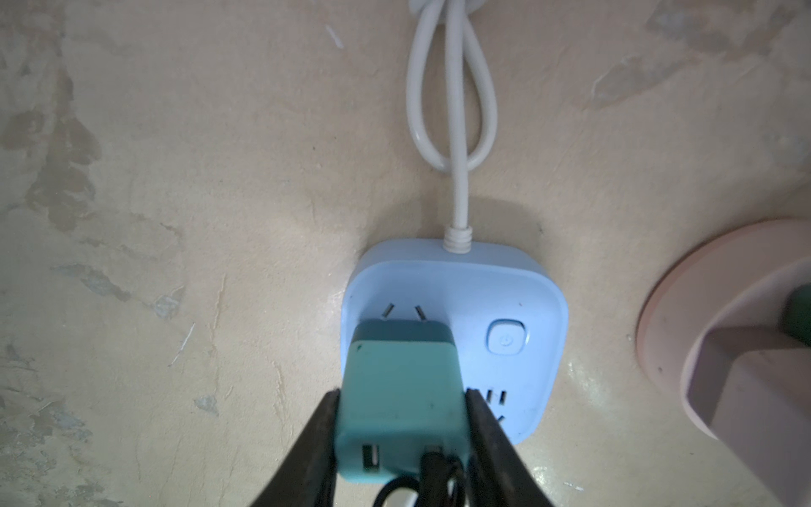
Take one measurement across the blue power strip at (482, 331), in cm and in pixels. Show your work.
Real size ≈ 9.6 cm
Opposite edges: (351, 276), (559, 364)
Size in the image = sqrt((559 - 351)^2 + (364 - 276)^2) = 226 px
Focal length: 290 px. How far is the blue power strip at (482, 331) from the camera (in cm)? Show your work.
Depth = focal length * real size / size in the image = 290 * 9.6 / 226 = 12.3 cm
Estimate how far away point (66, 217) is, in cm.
14.9
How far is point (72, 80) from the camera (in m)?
0.13
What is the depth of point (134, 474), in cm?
22.0
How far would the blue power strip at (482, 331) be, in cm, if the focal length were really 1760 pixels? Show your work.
Depth = focal length * real size / size in the image = 1760 * 9.6 / 226 = 74.8 cm
